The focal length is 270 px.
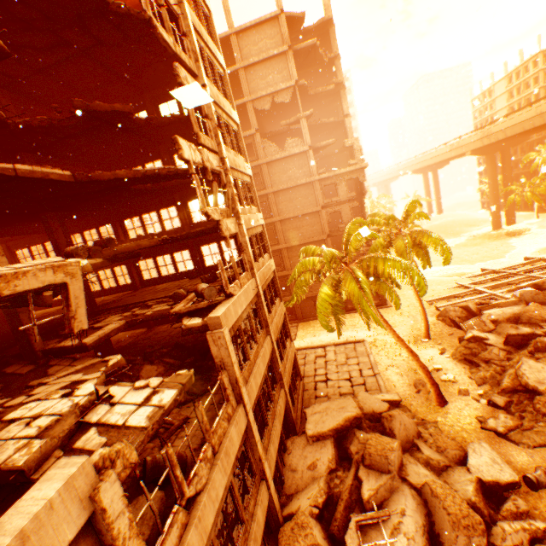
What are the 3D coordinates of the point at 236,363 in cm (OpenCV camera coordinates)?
(-118, 293, 890)

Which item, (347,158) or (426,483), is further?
(347,158)

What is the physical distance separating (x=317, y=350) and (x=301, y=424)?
8.55 m

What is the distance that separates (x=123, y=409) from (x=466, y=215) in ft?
304

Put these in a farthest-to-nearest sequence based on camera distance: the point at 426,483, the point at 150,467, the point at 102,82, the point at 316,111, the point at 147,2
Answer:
the point at 316,111 → the point at 102,82 → the point at 426,483 → the point at 147,2 → the point at 150,467

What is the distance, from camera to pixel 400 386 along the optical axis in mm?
17375

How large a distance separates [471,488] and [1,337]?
73.4 ft

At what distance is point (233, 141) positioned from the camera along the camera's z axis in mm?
15008

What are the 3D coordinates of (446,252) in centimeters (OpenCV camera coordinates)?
(1277, -147, 2008)

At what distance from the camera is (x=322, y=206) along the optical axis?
97.0 feet

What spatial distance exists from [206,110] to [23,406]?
11.6m

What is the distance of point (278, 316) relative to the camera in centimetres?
1631

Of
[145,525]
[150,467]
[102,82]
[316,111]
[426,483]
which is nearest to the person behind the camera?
[145,525]

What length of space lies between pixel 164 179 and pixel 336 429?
1370cm

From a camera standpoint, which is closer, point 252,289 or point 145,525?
point 145,525

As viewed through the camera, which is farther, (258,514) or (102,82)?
(102,82)

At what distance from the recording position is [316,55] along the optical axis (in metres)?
27.8

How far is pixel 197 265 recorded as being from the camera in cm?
1869

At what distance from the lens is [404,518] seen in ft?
29.0

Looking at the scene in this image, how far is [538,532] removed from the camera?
877cm

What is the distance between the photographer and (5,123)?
35.8ft

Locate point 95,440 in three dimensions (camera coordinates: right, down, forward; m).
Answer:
(-3.12, 2.94, 4.79)

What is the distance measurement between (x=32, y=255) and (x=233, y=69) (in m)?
24.9
